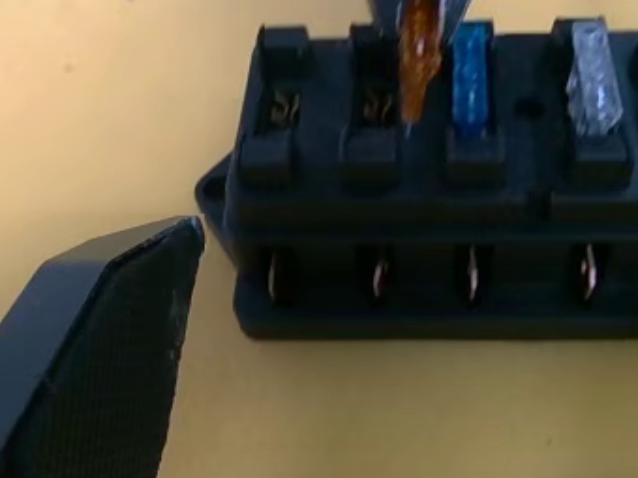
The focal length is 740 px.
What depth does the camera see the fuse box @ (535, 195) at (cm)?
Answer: 10.5 cm
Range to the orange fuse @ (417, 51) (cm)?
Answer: 10.4 cm
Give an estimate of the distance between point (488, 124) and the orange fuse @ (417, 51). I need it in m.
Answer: 0.015 m
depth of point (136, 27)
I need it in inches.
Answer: 6.9 in
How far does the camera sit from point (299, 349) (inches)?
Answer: 5.0 in
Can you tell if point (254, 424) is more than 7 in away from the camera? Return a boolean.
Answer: false
